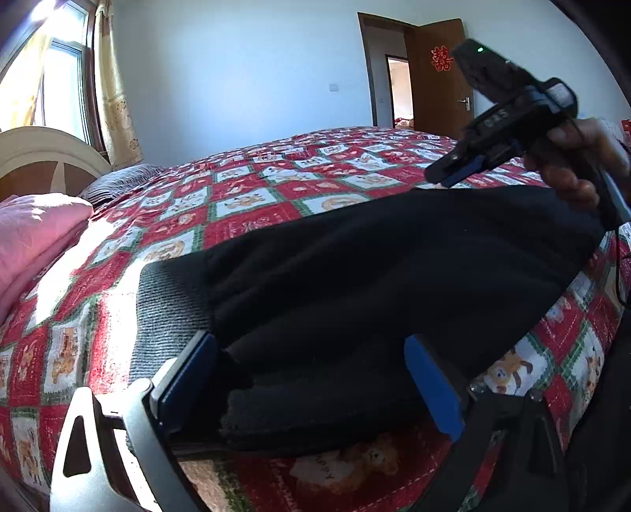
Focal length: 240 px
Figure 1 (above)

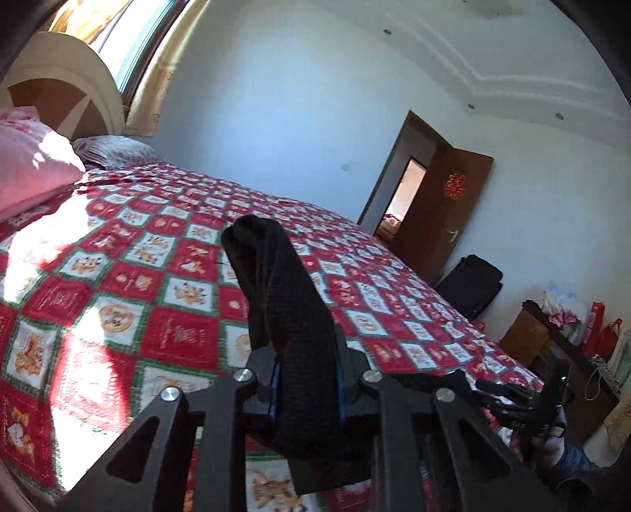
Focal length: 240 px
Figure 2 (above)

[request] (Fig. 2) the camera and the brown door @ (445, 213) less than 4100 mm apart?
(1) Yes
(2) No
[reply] 1
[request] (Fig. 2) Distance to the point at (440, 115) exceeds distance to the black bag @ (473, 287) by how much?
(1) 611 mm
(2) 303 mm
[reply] 2
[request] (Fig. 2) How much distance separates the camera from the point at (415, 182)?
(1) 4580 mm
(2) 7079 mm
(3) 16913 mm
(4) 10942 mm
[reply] 1
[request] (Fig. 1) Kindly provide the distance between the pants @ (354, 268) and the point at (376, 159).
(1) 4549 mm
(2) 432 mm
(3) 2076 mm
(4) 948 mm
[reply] 2
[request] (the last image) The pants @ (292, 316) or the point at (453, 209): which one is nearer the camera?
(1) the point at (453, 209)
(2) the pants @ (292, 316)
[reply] 2
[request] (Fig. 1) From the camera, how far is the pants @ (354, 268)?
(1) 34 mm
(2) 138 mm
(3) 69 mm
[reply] 2
